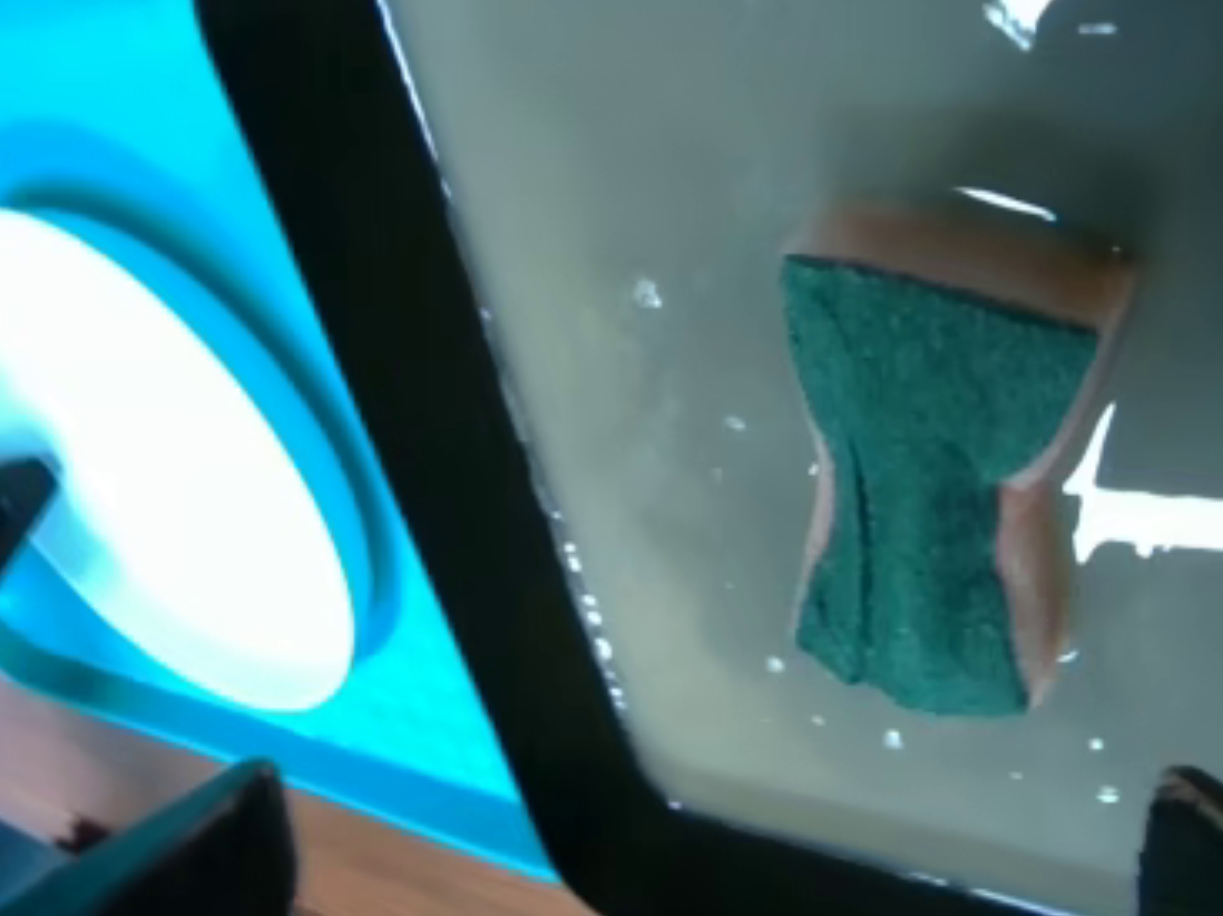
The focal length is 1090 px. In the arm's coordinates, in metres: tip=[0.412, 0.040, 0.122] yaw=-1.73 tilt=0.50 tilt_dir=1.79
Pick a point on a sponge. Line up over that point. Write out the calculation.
Sponge: at (957, 312)
Where the gripper would land: (1005, 322)
Offset right in the picture ≈ -0.007 m
Offset up in the picture ≈ 0.000 m
Picture right, in the arm's axes = (cos(yaw), sin(yaw)) = (cos(-1.73), sin(-1.73)) = (-0.159, -0.987)
Picture up, in the arm's axes = (-sin(yaw), cos(yaw)) = (0.987, -0.159)
Move = offset right × picture right + offset up × picture up = -0.007 × (-0.159, -0.987) + 0.000 × (0.987, -0.159) = (0.001, 0.007) m
Goal = tip + move = (0.412, 0.040) + (0.001, 0.007) = (0.413, 0.047) m
Length of the move = √(0.001² + 0.007²) = 0.007 m
Lined up before moving (within 0.02 m)? 0.007 < 0.02, so yes
